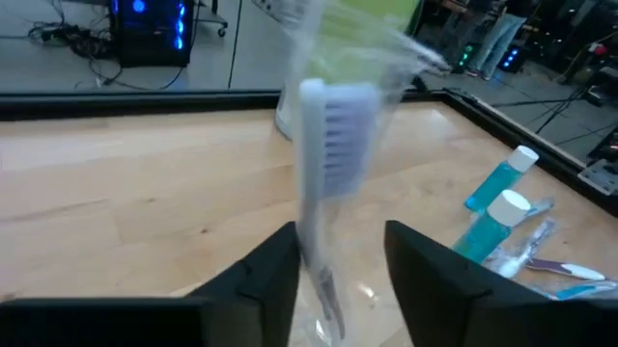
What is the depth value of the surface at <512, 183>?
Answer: About 35.0 centimeters.
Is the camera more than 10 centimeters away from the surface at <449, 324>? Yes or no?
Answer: No.
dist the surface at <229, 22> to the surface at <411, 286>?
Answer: About 382.3 centimeters.
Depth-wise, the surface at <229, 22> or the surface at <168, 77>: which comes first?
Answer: The surface at <168, 77>.
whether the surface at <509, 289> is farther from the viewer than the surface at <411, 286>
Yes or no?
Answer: No.
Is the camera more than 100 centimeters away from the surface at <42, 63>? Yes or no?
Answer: Yes.
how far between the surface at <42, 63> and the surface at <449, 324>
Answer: About 255.9 centimeters.
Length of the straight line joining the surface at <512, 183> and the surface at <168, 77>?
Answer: About 230.5 centimeters.
